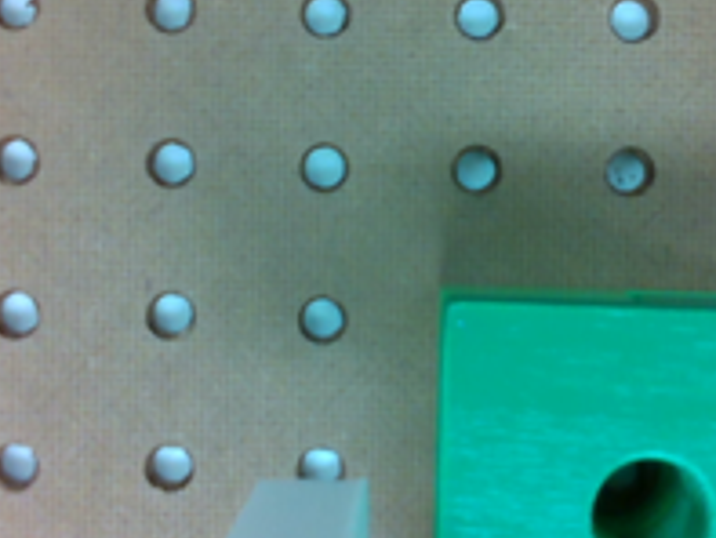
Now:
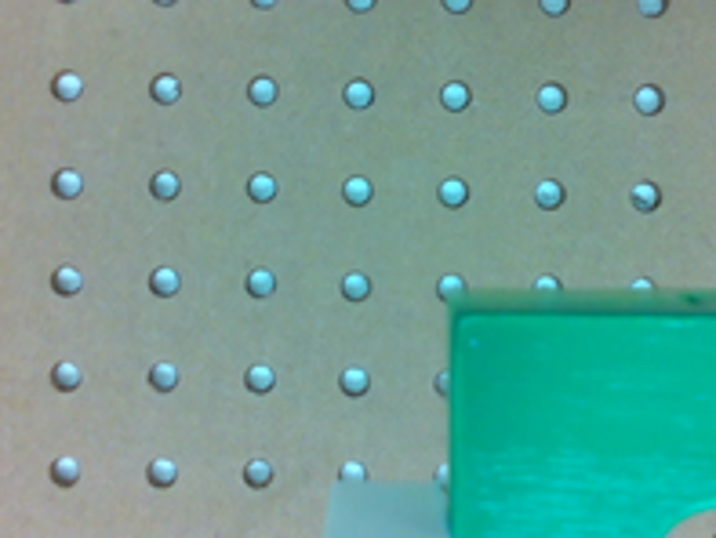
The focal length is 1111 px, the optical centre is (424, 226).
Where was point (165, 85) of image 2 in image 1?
[14, 0]
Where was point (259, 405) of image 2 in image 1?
[170, 509]
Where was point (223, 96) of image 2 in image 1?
[107, 16]
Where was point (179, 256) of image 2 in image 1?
[40, 273]
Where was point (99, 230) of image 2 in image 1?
out of view
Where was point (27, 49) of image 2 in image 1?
out of view
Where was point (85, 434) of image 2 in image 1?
out of view
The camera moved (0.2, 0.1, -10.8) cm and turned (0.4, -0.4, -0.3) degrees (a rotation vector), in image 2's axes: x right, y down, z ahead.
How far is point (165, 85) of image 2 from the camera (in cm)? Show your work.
Match in image 1: (14, 0)
Lens distortion: small
With the camera's turn undone = (14, 0) rotated by (-0.4, 0.4, 0.3) degrees = (25, 7)
Parallax in x = 25 - 165 = -140 px
Pixels from centre = 25 - 424 = -399 px
Depth = (focal length * move right - pixels from centre * move ahead) / parallax = (1111 * 0.2 - (-399) * (-10.8)) / (-140) = (222.2 - 4309.2) / (-140) = -4087 / (-140) = 29.2 cm
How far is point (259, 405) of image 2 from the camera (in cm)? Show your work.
Match in image 1: (170, 509)
Lens distortion: small
With the camera's turn undone = (170, 509) rotated by (-0.4, 0.4, 0.3) degrees = (176, 516)
Parallax in y = 516 - 405 = 111 px
Pixels from centre = 516 - 226 = 290 px
Depth = (focal length * move down - pixels from centre * move ahead) / parallax = (1111 * 0.1 - 290 * (-10.8)) / 111 = (111.1 - (-3132)) / 111 = 3243.1 / 111 = 29.2 cm
